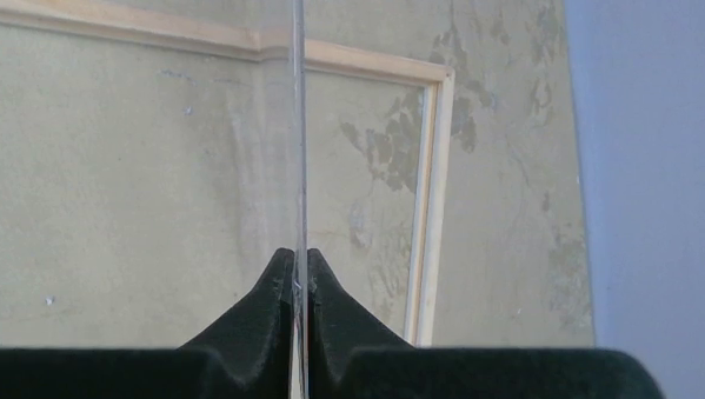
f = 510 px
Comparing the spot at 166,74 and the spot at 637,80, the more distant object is the spot at 637,80.
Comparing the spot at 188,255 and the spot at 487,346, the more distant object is the spot at 487,346.
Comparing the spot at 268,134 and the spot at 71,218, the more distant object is the spot at 268,134.
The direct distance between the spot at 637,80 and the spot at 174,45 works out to 520 millimetres.
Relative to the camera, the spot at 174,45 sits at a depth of 362 millimetres.
